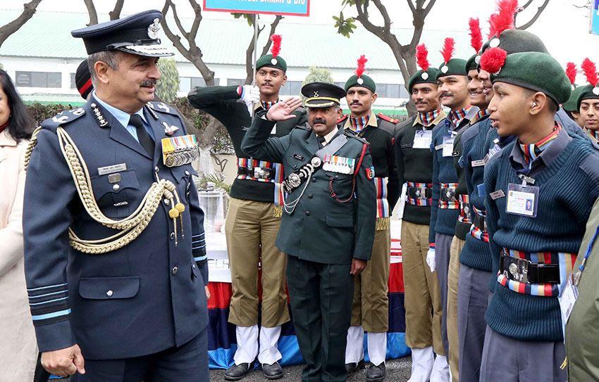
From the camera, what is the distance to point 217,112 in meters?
5.02

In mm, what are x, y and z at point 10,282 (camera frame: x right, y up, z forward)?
(-1462, -463, 3018)

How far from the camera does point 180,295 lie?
246 centimetres

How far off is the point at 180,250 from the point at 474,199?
5.74ft

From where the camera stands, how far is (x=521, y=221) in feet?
8.20

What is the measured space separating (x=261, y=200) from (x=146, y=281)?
253cm

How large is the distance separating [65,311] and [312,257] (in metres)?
2.25

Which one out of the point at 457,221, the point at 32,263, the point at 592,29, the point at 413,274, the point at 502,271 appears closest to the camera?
the point at 32,263

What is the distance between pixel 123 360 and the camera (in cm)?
233

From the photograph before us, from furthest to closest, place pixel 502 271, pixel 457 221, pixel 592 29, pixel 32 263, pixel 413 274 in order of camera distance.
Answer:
pixel 592 29, pixel 413 274, pixel 457 221, pixel 502 271, pixel 32 263

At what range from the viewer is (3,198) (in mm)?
3039

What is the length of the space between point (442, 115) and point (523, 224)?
2454 millimetres

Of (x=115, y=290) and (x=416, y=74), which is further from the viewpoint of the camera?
(x=416, y=74)

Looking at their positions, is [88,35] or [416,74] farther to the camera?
[416,74]

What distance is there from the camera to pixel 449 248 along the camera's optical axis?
13.4 ft

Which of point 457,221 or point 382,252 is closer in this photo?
point 457,221

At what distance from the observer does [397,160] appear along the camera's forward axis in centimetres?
495

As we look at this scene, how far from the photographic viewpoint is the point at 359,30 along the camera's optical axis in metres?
56.1

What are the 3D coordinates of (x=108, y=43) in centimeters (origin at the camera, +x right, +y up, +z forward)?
(-76, 59, 236)

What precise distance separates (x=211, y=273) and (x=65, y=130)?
114 inches

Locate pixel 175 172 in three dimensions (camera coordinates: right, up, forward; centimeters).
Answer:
(-53, 8, 256)

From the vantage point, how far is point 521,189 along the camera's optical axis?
2.51 meters

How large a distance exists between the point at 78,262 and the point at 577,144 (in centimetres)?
204
